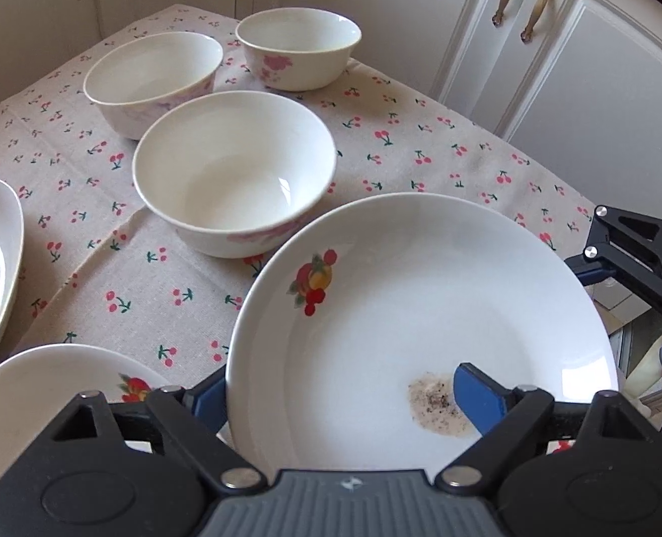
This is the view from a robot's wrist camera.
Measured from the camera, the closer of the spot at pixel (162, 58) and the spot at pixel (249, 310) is the spot at pixel (249, 310).
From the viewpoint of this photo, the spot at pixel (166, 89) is 28.2 centimetres away.
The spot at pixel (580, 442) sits 6.3 centimetres from the camera.
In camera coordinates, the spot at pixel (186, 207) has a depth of 22.2 centimetres.
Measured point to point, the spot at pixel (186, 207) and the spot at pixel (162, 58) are 15.7 centimetres apart.
